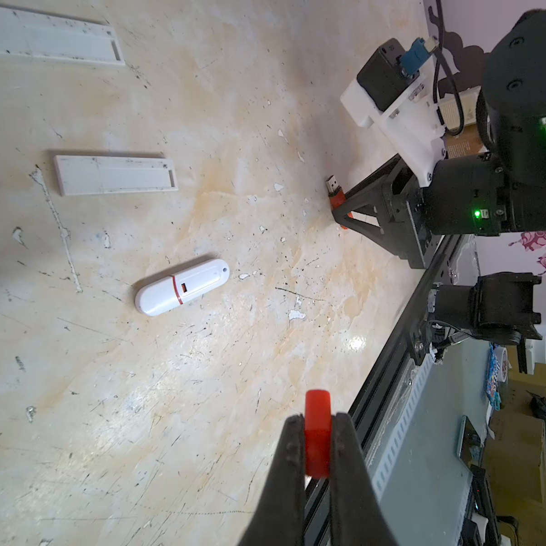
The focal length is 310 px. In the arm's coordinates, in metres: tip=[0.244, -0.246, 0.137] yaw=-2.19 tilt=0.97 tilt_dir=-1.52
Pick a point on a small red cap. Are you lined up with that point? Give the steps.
Small red cap: at (319, 423)
Spot straight below the gripper: (150, 366)
Gap right in the picture ≈ -0.003 m
Gap up in the picture ≈ 0.005 m (measured parallel to the ground, though from here the point appears below the landing spot)
Picture right, in the arm's axes = (cos(yaw), sin(yaw)) = (cos(-2.19), sin(-2.19)) = (-0.580, -0.814)
Picture up, in the arm's axes = (-sin(yaw), cos(yaw)) = (0.814, -0.580)
Move = gap right × picture right + gap up × picture up = -0.003 × (-0.580, -0.814) + 0.005 × (0.814, -0.580) = (0.006, 0.000) m
New position = tip + move = (0.244, -0.246) + (0.006, 0.000) = (0.250, -0.246) m
Distance to move = √(0.006² + 0.000²) = 0.006 m
Lined up (within 0.02 m)? 0.006 < 0.02, so yes
